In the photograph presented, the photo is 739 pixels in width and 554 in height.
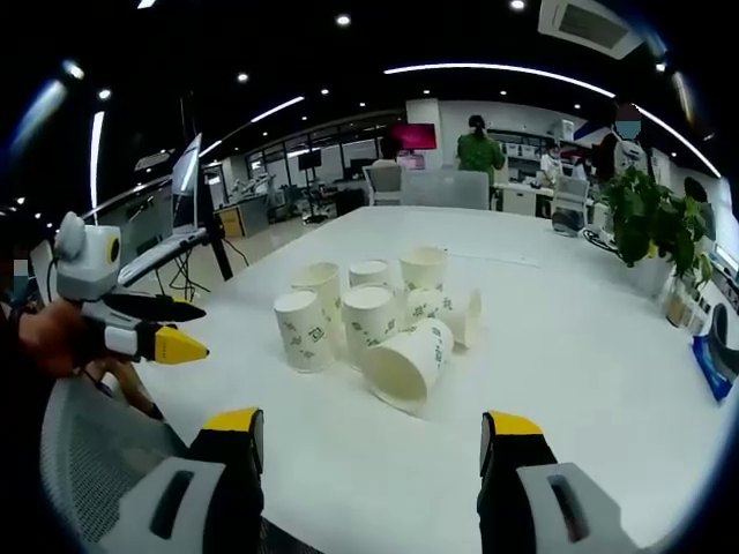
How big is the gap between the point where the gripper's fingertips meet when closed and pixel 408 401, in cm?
10.1

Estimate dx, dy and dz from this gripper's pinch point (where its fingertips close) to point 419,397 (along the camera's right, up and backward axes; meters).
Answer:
(0.032, -0.036, -0.073)

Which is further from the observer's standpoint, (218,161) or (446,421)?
(218,161)

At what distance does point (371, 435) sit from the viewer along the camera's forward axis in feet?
0.66

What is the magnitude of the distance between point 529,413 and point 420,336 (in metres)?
0.15

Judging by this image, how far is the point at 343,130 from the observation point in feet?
14.59

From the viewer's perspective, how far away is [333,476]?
16.6 centimetres

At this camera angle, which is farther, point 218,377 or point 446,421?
point 218,377

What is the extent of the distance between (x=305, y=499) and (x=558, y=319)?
0.41 metres

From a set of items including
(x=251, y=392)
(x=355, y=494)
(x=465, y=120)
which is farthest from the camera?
(x=465, y=120)

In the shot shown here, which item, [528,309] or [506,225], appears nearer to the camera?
[528,309]

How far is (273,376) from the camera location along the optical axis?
0.28 m

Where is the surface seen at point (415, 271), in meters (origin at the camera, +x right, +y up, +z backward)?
(0.061, 0.033, -0.327)

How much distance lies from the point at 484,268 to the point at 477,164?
6.763 ft

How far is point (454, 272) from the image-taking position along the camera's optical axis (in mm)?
473

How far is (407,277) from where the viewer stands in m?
0.34

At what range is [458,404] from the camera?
0.22 metres

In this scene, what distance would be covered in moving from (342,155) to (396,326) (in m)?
5.49

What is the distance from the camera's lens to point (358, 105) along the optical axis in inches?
150.11

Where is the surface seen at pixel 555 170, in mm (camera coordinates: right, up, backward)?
(2995, 2033, -2658)

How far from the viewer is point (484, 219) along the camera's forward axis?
84.5 centimetres

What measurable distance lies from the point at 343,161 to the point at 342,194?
1470mm

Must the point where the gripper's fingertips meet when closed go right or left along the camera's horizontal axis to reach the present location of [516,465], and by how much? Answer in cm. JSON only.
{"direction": "right", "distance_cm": 3.8}

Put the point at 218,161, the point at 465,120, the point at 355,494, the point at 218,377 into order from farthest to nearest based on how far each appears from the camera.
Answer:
the point at 218,161
the point at 465,120
the point at 218,377
the point at 355,494

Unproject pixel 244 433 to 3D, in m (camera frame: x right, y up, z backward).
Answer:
(-0.051, -0.055, -0.076)

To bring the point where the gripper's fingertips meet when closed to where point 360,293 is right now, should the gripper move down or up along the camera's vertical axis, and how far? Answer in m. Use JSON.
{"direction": "up", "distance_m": 0.057}

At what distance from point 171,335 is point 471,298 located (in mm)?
313
